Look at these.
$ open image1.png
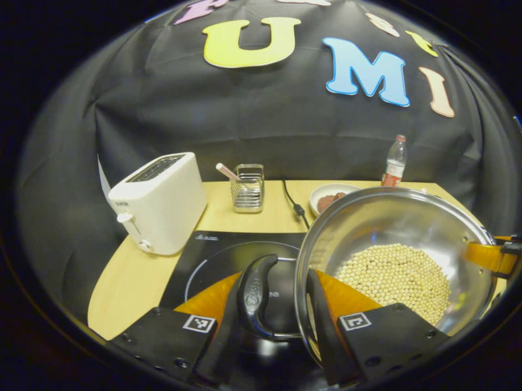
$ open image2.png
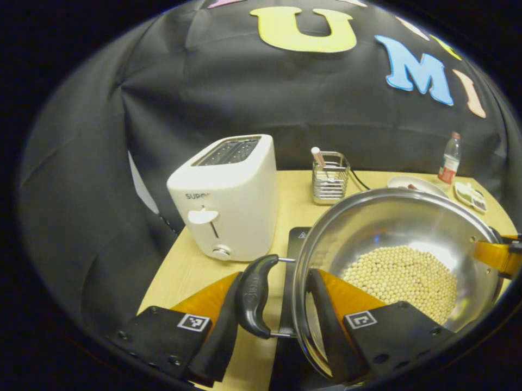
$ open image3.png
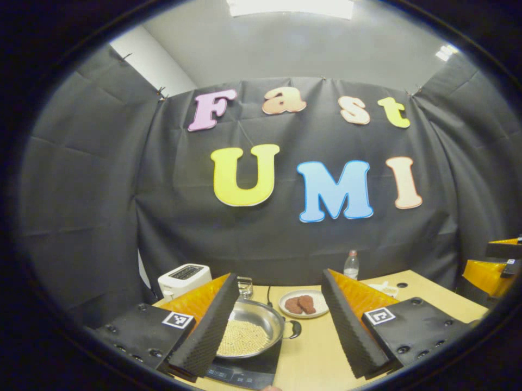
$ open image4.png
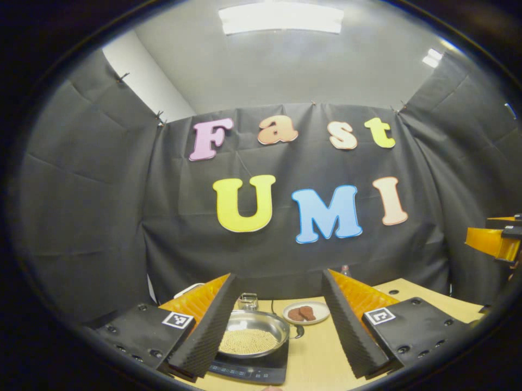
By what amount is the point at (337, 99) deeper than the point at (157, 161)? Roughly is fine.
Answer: 44 in.
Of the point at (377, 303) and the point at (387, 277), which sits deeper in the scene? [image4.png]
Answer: The point at (387, 277).
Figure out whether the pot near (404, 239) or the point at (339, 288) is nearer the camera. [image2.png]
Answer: The point at (339, 288).
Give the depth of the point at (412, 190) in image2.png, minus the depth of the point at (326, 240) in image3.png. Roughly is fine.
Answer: -22 in.
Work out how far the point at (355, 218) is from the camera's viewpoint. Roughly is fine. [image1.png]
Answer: 8 in.
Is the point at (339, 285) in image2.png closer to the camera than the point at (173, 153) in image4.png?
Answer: Yes.
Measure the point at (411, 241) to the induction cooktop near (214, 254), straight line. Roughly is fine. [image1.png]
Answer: 13 in.
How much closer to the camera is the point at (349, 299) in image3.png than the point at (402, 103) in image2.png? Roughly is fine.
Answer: 11 in.
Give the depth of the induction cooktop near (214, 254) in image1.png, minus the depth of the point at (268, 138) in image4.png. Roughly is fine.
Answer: -31 in.
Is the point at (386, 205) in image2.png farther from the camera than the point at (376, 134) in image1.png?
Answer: No.
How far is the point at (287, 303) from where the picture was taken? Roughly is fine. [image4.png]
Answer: 29 in.
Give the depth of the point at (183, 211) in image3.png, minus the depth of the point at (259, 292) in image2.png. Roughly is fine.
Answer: 29 in.
